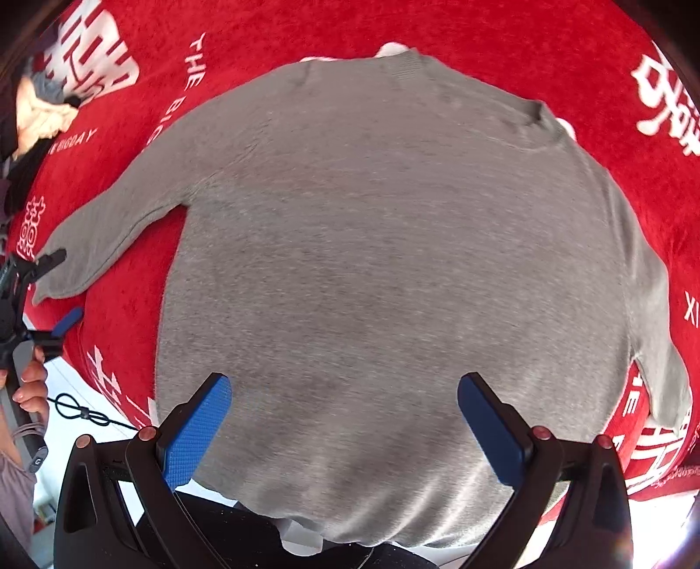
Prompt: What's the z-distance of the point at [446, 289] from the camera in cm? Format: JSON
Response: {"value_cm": 16}

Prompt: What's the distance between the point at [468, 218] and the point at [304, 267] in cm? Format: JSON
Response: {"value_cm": 11}

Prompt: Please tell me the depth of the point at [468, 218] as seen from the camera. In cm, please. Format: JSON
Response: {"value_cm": 16}

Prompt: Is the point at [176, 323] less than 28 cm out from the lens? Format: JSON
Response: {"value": true}

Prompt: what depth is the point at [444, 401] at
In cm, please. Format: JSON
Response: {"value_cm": 15}

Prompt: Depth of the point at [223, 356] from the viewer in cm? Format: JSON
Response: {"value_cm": 16}

